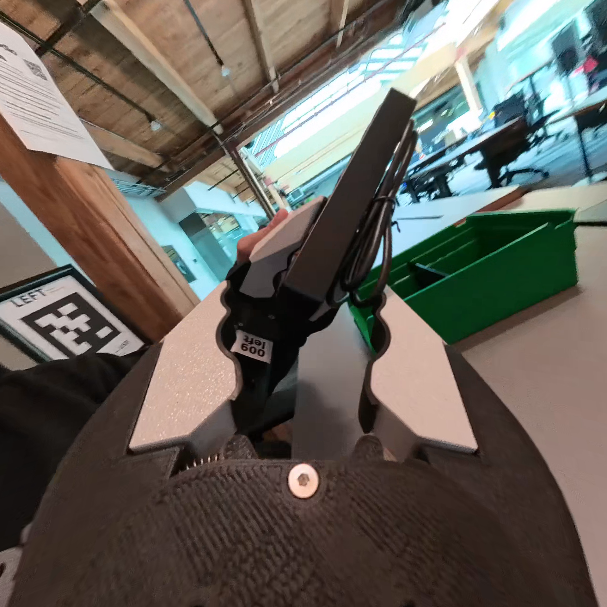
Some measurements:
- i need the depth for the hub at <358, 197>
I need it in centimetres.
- 12.7 cm
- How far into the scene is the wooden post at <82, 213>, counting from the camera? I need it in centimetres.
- 72.3 cm
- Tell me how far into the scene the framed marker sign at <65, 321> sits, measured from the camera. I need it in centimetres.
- 62.0 cm
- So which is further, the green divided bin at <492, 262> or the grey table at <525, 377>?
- the green divided bin
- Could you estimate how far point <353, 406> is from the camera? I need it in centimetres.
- 36.3 cm
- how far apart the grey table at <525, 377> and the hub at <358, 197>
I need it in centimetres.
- 28.1 cm
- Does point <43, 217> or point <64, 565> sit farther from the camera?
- point <43, 217>
